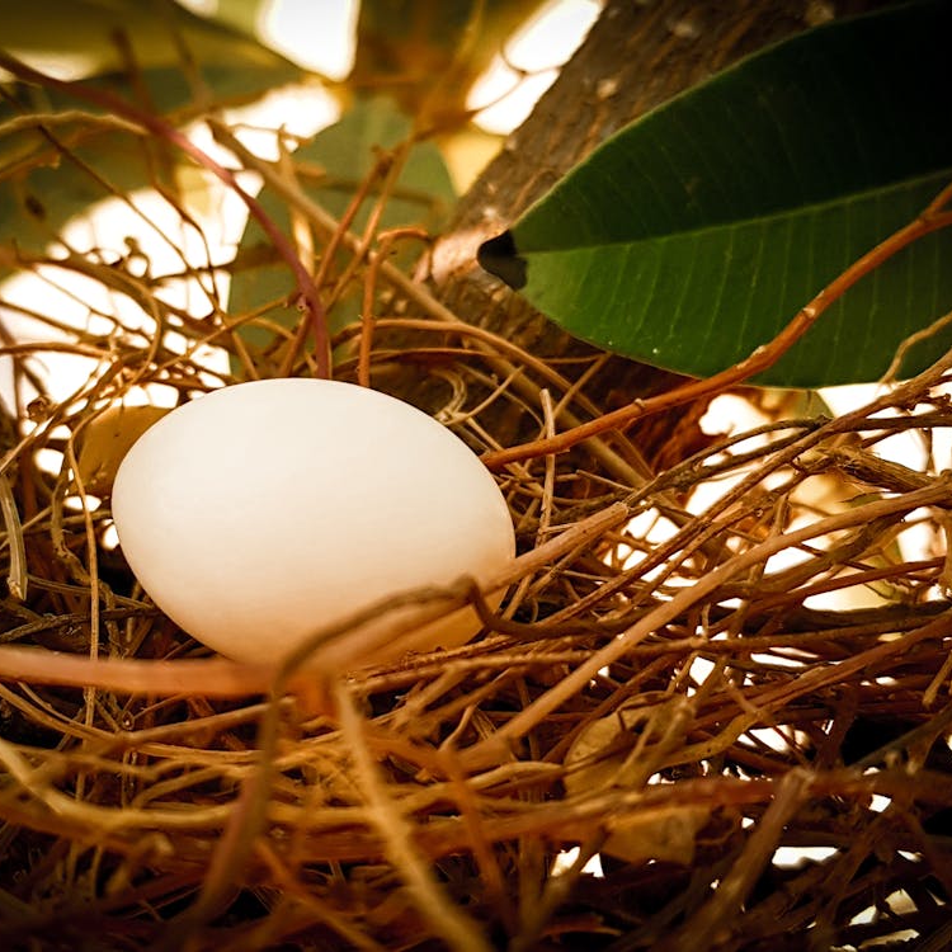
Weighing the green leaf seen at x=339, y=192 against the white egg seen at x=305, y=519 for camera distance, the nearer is the white egg.
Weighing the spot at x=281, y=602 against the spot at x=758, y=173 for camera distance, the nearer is the spot at x=281, y=602.
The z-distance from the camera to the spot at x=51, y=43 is 0.179m.
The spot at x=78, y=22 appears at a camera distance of 0.177m.
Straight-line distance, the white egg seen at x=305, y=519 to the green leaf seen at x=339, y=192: 0.075m.
